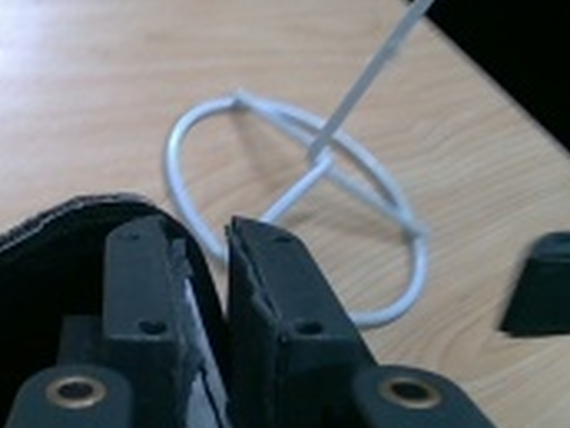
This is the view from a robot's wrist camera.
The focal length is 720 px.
Comparing the spot at 170,267 and the spot at 147,167, the smaller distance from the camera belongs to the spot at 170,267.
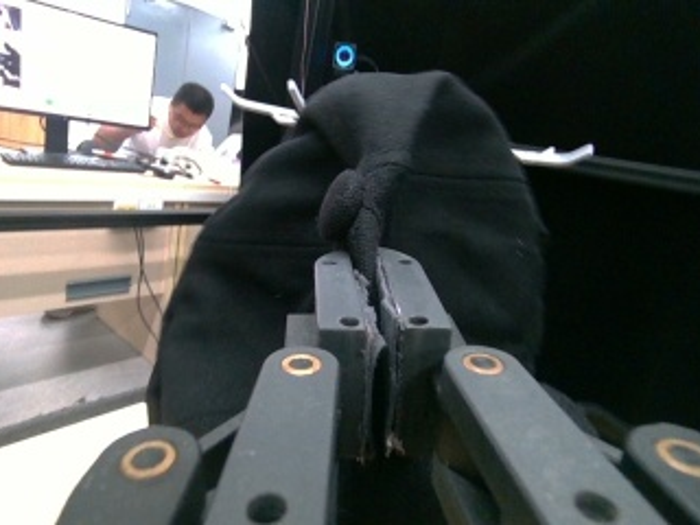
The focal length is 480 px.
Comparing the spot at 7,103 and the spot at 574,132, the smaller distance from the camera belongs to the spot at 574,132.
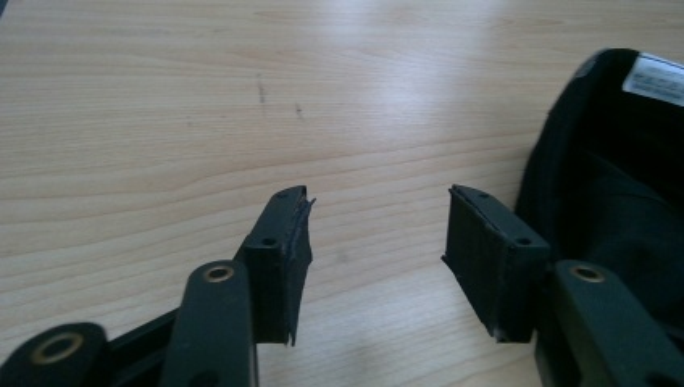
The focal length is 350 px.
Comparing the spot at 515,37 and the spot at 300,313, the smaller distance from the camera belongs to the spot at 300,313.
